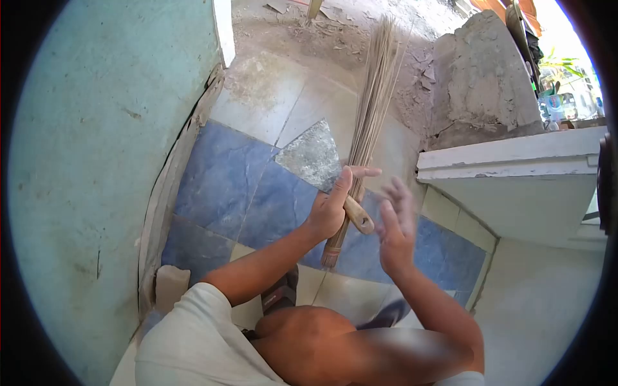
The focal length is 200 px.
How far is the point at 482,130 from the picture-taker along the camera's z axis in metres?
0.449

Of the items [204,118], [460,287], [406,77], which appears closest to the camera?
[204,118]

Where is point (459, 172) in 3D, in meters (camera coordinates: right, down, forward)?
(0.458, -0.038, 0.485)

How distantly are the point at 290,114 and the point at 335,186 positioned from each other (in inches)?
14.65

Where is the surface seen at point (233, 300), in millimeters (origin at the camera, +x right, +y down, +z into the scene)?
(-144, 215, 299)

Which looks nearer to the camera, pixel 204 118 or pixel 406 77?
pixel 204 118

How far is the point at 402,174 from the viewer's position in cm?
67.6

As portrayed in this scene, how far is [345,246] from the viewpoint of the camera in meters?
0.614

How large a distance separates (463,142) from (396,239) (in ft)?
1.732

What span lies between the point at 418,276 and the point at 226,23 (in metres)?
0.683

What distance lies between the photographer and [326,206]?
28.4 cm

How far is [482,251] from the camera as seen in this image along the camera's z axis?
0.859 meters

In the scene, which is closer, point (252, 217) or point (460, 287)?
point (252, 217)

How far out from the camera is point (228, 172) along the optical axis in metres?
0.526

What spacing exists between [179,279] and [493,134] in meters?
1.012

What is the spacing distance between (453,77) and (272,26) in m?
0.786

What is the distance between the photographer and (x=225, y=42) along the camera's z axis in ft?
1.314

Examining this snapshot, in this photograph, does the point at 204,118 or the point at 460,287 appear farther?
the point at 460,287

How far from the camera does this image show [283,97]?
22.39 inches

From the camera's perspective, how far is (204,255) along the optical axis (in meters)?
0.497

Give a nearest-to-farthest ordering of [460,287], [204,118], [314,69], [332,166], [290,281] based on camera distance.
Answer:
1. [332,166]
2. [204,118]
3. [290,281]
4. [314,69]
5. [460,287]

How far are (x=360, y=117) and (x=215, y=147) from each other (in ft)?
1.344

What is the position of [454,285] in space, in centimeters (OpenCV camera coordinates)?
(80.1, 56.4, 78.4)
